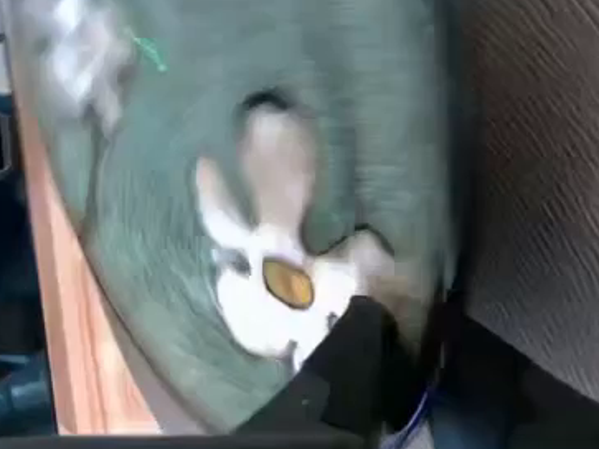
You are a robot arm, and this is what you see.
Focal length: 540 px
Give me the depth of the spot at (27, 316). [cm] A rough figure will do. Reply in plain English. Answer: The depth is 39 cm.
Need depth of the spot at (408, 309) from the camera. [cm] A rough figure will do. Reply in plain English. Answer: Close to 9 cm.
Which is more close to camera, the spot at (358, 96) or the spot at (238, 213)? Reply in plain English. Answer: The spot at (358, 96), it seems.
What's the straight distance from the spot at (27, 316) over to the spot at (238, 213) in cm? A rough figure will do. Reply in plain English. Answer: The distance is about 32 cm.
So how far away from us is the spot at (512, 109) in this picture in cm? A rough figure will do. Reply in plain English. Answer: That's 9 cm.
Taking 20 cm as the threshold, is the spot at (253, 108) beyond it from the camera? Answer: no
Where along the depth axis is the spot at (466, 42), counting from the camera in cm? A rough figure will do. Reply in plain English. Answer: 10 cm from the camera.
